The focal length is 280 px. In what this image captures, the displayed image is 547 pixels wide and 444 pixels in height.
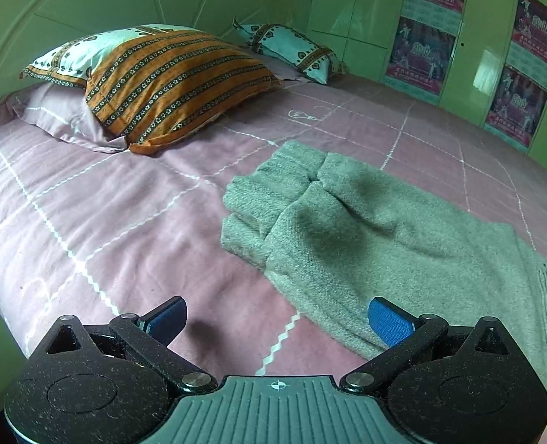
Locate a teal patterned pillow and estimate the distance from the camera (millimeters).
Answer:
(294, 52), 800 millimeters

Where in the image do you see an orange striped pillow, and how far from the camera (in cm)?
(175, 80), 35.1 cm

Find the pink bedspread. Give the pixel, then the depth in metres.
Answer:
(111, 206), 0.238 metres

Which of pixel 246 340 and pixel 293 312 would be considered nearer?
pixel 246 340

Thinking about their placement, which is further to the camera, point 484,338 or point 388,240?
point 388,240

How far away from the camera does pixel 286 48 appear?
2.624 ft

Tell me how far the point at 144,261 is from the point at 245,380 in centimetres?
15.6

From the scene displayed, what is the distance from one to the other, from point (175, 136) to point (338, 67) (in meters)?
0.872

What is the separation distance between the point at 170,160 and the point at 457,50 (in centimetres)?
195.7

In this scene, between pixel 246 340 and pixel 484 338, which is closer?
pixel 484 338

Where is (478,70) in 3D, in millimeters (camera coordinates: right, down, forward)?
(1353, -1032, 1264)

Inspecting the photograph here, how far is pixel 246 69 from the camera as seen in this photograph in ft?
1.619

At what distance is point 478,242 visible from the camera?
0.846 feet

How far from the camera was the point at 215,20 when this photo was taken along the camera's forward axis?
2.927 ft

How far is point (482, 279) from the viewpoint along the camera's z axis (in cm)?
21.4

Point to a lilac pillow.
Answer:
(59,115)

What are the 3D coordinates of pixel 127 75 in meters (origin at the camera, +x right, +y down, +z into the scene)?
(-0.212, -0.215, 0.324)

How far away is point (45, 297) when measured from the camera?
147mm

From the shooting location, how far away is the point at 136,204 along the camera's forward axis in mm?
244

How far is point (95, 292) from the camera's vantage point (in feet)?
0.524

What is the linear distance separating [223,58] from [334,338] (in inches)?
19.02
